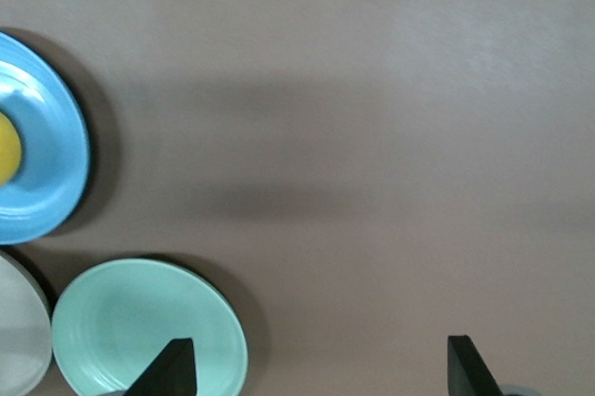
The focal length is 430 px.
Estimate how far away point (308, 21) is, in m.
0.362
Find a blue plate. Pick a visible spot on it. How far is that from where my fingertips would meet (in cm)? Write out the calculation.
Where the fingertips would meet: at (322, 342), depth ≈ 16.4 cm
Blue plate: at (46, 189), depth ≈ 39.8 cm
Ahead = object depth - fingertip depth = 39.8 - 16.4 = 23.4 cm
Right of the fingertips ≈ -27.5 cm
Down from the fingertips ≈ -5.7 cm
Total distance = √(ahead² + right² + down²) = √(23.4² + (-27.5)² + (-5.7)²) = 36.6 cm
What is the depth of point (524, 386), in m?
0.448
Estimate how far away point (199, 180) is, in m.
0.404
